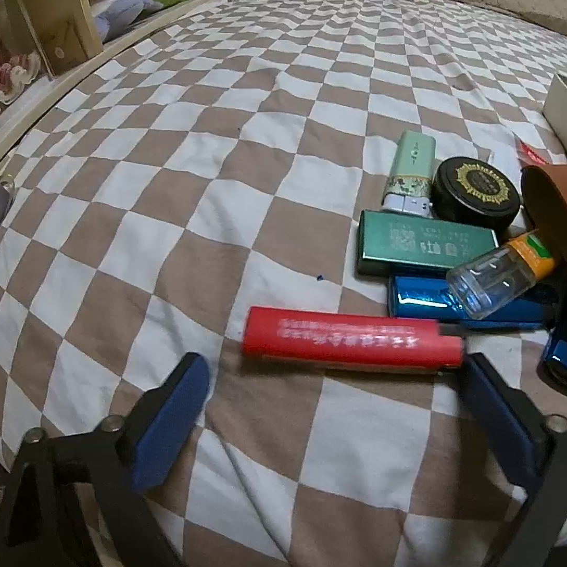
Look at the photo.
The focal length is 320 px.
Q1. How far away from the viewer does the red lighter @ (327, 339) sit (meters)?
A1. 0.101

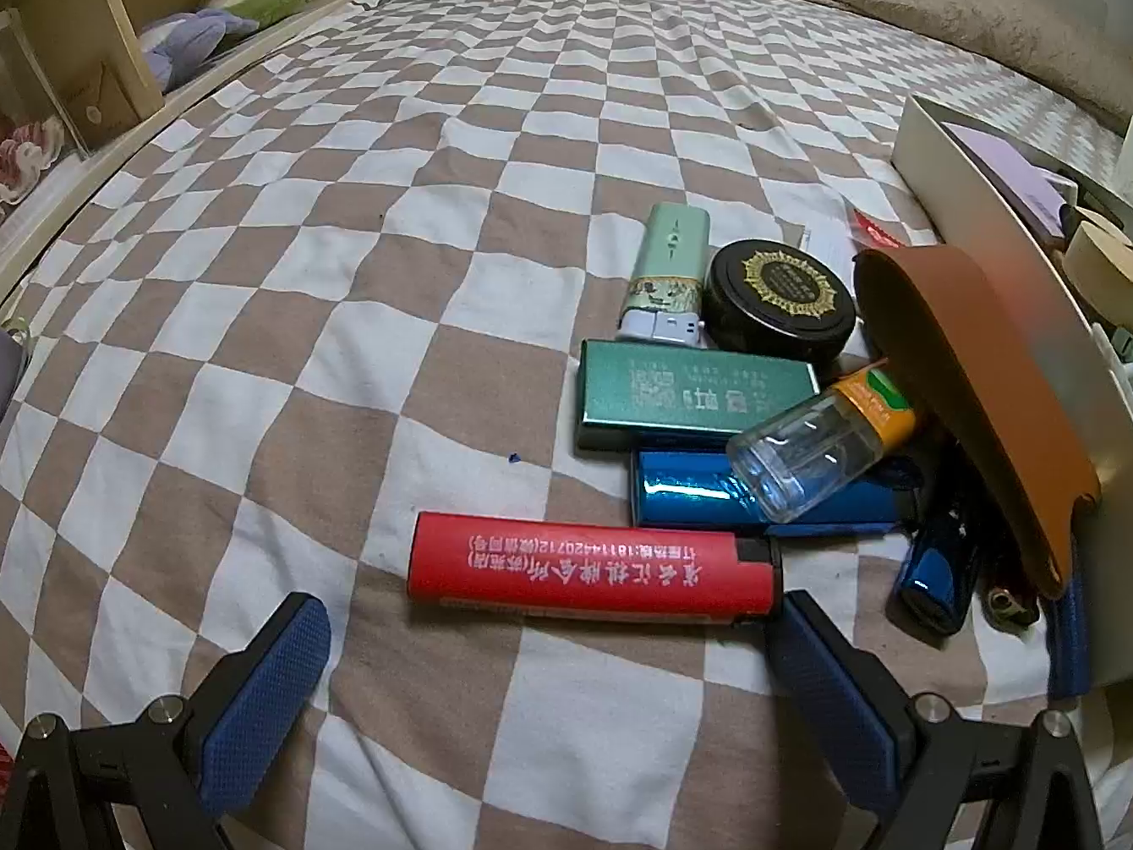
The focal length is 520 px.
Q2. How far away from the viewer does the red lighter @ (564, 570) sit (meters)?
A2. 0.097

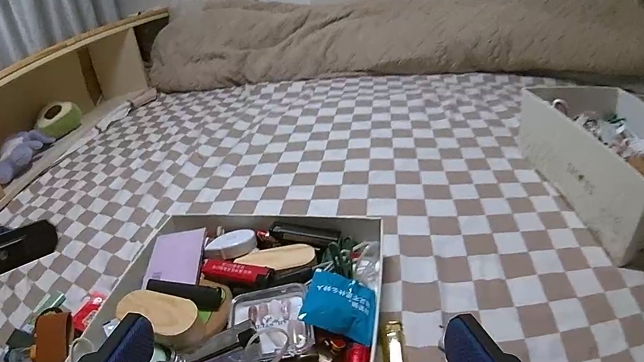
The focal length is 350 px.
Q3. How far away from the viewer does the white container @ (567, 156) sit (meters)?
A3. 0.366

